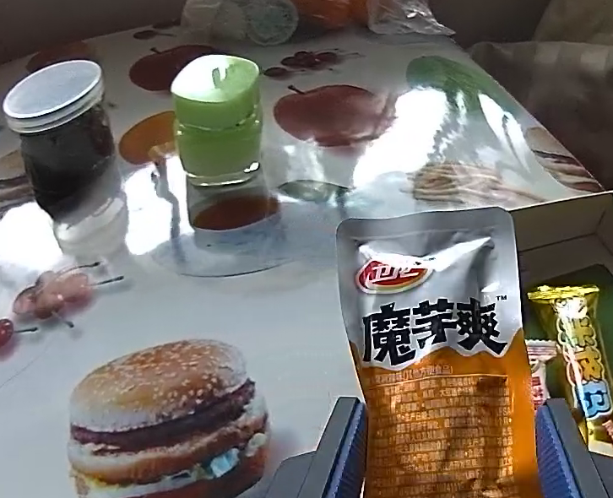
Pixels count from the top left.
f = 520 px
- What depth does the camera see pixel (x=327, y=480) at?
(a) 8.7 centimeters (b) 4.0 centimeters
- a
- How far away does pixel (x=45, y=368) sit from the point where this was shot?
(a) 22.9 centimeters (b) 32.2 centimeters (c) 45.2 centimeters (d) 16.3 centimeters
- a
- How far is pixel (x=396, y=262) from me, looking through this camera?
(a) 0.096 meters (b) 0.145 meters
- b
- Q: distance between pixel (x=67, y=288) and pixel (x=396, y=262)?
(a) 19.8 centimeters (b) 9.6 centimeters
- a
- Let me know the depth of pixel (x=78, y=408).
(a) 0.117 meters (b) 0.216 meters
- b
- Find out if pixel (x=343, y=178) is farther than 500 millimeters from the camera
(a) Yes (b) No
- b
